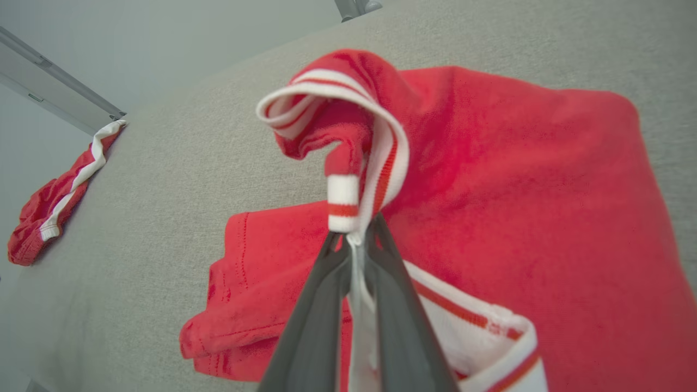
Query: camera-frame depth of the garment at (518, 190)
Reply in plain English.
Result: The camera sees the garment at (518, 190) at a depth of 0.145 m.
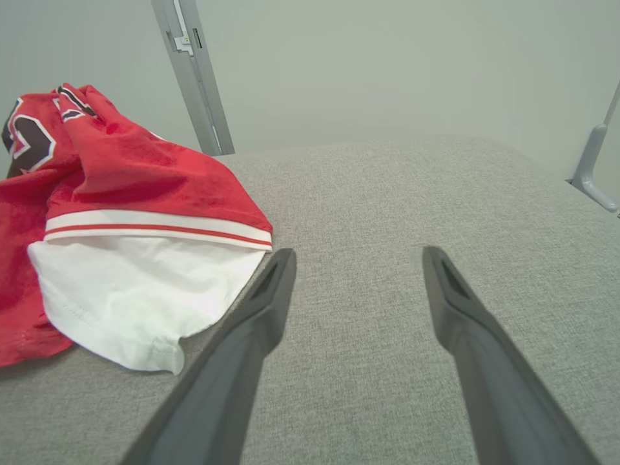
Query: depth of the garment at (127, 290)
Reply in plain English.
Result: The camera sees the garment at (127, 290) at a depth of 0.219 m.
